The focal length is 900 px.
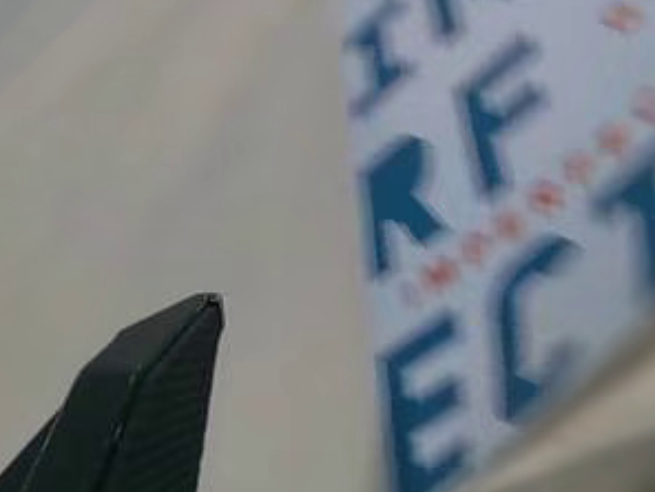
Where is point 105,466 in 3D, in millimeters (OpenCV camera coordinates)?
(-18, 18, 75)

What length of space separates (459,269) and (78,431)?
10.3cm

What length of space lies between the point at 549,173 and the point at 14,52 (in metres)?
0.314

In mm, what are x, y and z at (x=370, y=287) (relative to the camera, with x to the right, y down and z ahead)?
(9, 9, 193)

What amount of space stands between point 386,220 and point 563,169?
0.164ft

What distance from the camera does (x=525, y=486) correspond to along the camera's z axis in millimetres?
149

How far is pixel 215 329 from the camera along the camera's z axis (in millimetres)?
109

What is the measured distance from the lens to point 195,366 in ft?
0.328

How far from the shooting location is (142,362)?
0.285ft

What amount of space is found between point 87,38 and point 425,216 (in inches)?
9.14

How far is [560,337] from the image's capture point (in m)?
0.143

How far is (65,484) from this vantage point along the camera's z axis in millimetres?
74

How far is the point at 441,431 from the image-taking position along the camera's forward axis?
0.158 metres

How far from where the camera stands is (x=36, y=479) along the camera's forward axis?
0.074 metres

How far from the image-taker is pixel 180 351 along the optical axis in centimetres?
9.4

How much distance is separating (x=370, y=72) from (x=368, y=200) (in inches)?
1.69

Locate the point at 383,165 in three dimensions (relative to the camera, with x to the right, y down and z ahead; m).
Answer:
(0.013, -0.019, 0.207)
